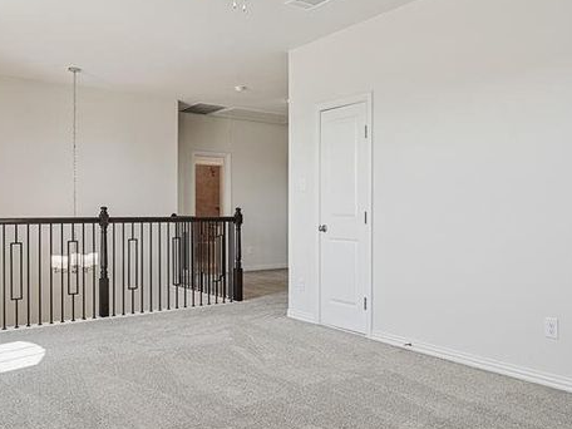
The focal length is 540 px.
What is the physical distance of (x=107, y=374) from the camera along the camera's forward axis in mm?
3600

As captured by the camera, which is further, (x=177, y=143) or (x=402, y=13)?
(x=177, y=143)

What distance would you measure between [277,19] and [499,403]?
11.1 feet

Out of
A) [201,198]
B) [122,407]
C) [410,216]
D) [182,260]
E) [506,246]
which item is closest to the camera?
[122,407]

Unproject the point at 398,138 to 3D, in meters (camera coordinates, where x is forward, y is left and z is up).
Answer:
(4.38, -0.91, 0.62)

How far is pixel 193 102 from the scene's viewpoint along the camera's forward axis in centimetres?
815

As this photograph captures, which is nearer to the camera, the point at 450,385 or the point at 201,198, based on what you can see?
the point at 450,385

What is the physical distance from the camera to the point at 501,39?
360 centimetres

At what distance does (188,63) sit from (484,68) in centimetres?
337

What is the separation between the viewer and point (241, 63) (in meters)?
5.97

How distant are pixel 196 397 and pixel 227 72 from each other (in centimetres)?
422

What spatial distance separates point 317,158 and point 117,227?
3.54 meters

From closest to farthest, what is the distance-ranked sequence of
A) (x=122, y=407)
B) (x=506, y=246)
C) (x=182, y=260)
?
(x=122, y=407)
(x=506, y=246)
(x=182, y=260)

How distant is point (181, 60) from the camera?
19.2 ft

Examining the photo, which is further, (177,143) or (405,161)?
(177,143)

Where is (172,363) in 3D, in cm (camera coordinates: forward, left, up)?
(386, 81, -107)

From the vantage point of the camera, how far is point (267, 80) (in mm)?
6775

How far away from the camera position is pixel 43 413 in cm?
292

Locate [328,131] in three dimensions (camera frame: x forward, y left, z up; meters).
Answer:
(5.09, -0.40, 0.79)

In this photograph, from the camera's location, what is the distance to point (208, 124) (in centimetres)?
927

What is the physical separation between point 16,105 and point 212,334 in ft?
13.7

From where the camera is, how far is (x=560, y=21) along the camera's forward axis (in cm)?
329

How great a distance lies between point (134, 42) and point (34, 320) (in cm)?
395
